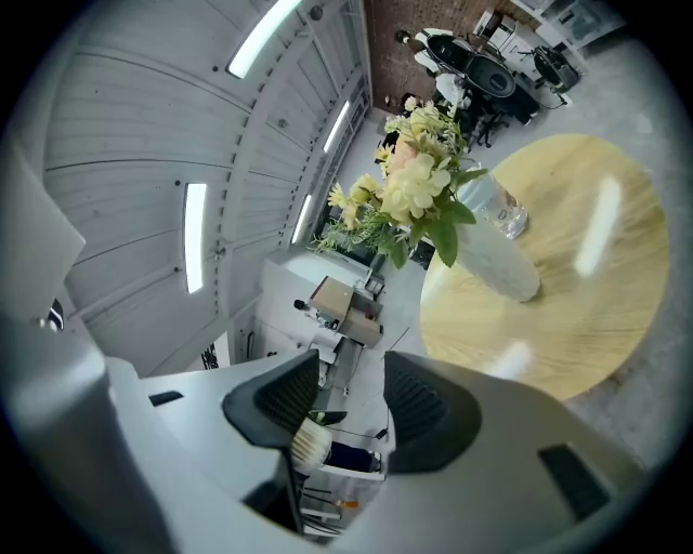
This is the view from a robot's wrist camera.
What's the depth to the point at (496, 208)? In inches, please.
8.8
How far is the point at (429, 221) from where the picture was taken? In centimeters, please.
14.7
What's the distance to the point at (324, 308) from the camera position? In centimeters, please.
246.5
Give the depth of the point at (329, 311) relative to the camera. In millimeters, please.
2468
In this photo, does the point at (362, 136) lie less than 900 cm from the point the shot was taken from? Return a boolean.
True
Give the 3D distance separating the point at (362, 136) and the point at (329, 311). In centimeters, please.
468.2
